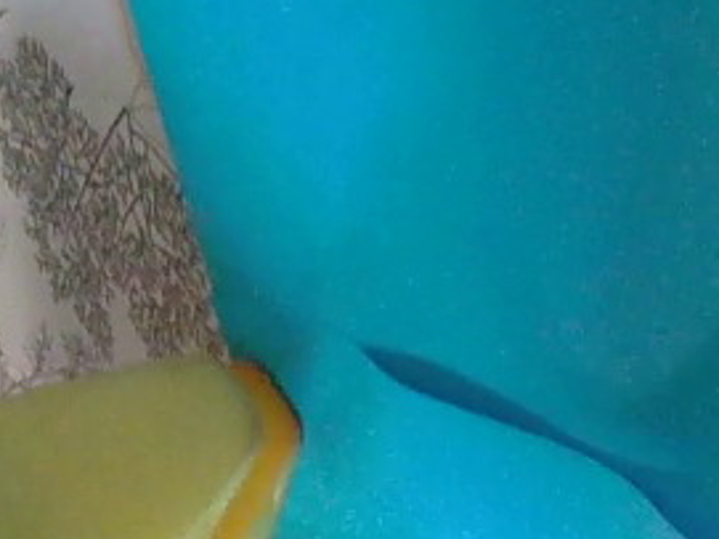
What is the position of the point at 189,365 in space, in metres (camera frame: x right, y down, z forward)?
(-0.021, 0.012, 0.134)

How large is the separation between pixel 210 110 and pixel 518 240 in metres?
0.055

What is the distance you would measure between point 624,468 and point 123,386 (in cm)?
6.1

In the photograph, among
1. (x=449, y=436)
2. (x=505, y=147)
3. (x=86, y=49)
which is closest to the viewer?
(x=505, y=147)

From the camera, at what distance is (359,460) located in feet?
0.463

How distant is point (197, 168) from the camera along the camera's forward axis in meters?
0.149

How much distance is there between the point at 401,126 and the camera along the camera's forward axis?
0.367 feet

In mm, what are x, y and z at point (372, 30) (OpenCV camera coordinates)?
(2, -25, 110)

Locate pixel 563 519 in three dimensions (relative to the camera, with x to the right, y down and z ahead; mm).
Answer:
(22, 27, 113)

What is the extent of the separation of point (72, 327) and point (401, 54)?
0.129 metres

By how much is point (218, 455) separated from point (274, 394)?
0.023m

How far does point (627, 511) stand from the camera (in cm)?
10.5

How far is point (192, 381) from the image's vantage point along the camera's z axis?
13.3 cm

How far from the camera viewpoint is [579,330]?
101 millimetres

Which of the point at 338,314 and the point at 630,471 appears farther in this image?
the point at 338,314

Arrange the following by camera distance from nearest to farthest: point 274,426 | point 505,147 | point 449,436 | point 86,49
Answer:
point 505,147
point 449,436
point 274,426
point 86,49

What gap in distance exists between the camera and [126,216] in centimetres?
18.1

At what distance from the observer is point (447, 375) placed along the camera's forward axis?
120 millimetres

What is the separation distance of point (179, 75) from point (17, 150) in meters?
0.076

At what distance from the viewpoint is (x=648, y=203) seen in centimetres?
9.0

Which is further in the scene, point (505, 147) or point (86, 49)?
point (86, 49)

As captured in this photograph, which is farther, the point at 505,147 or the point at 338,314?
the point at 338,314
